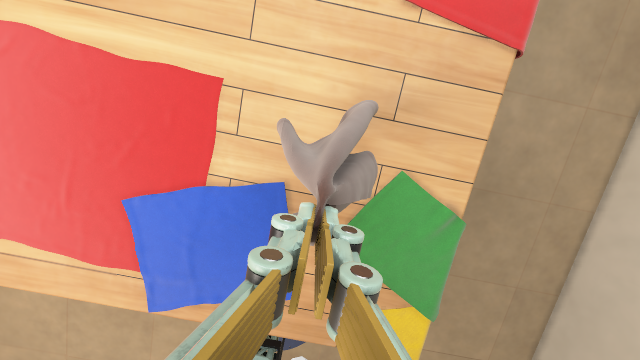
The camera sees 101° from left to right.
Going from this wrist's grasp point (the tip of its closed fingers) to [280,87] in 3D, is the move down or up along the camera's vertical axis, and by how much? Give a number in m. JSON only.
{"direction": "up", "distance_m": 0.239}

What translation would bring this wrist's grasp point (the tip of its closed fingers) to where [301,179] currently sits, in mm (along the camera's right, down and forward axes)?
(-14, -41, 58)

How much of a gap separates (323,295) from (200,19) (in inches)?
24.36

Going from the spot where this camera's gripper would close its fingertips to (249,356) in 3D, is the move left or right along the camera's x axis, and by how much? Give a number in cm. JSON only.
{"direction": "left", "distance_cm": 2.3}

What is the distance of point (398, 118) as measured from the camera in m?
0.58

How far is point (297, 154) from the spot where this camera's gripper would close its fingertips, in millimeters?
125

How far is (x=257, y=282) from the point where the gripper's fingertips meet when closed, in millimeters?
87

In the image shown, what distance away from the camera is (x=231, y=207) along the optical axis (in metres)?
0.62

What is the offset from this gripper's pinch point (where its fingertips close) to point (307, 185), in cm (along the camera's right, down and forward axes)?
(-0.7, -3.5, 3.6)

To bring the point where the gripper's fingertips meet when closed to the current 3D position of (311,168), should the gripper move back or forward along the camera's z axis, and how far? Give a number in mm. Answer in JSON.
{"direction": "forward", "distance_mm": 49}

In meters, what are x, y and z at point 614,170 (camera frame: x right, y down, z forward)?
(1.499, -0.048, 1.358)

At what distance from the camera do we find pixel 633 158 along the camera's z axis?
1.29 meters

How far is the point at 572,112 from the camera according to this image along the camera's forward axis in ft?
4.29

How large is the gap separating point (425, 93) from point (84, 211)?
0.83m

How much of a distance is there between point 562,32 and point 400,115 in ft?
4.18

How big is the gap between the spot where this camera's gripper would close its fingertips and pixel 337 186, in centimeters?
5.2

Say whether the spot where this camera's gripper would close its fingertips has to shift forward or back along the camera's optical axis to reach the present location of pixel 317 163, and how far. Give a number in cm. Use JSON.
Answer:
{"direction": "forward", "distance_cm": 4.9}

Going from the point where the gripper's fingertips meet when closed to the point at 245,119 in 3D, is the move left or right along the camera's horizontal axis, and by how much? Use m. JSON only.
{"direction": "left", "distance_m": 0.160}

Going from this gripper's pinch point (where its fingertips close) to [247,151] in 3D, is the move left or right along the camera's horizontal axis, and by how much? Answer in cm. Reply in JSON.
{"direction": "left", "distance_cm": 16.0}

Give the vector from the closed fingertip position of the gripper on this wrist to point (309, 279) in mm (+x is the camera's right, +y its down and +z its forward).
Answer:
(-22, 207, 463)
